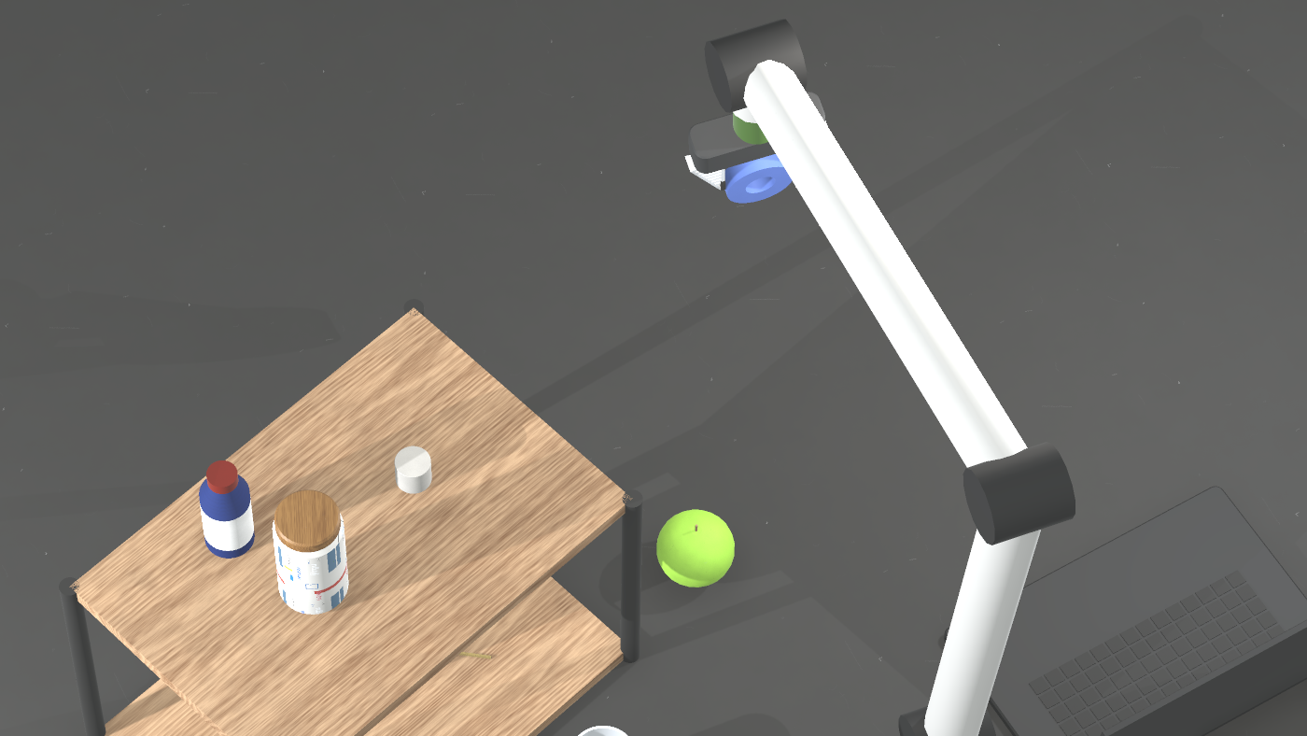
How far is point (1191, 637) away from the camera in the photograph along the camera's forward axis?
5069 millimetres

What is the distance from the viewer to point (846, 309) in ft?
17.370

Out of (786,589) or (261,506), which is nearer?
(261,506)

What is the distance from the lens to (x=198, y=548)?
475.9cm

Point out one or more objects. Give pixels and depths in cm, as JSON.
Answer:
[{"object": "bottle", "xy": [226, 511], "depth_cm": 468.1}]

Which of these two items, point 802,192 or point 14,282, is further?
point 14,282

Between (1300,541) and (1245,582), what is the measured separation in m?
0.086

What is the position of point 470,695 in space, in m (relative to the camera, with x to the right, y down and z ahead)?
(-0.188, 0.337, 5.019)

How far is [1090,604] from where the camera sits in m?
5.089

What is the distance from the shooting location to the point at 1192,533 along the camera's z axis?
513.6cm

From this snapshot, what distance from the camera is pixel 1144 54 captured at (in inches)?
215.76

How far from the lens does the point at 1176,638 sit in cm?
506.8

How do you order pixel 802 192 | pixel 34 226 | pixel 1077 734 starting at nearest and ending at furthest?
1. pixel 802 192
2. pixel 1077 734
3. pixel 34 226

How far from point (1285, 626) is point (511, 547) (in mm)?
863

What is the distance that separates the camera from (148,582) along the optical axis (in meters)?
4.738

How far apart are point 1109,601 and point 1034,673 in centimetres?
11.9

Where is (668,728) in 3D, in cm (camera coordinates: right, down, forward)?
(1.6, 37.1, 502.0)

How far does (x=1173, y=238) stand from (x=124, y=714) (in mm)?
1269
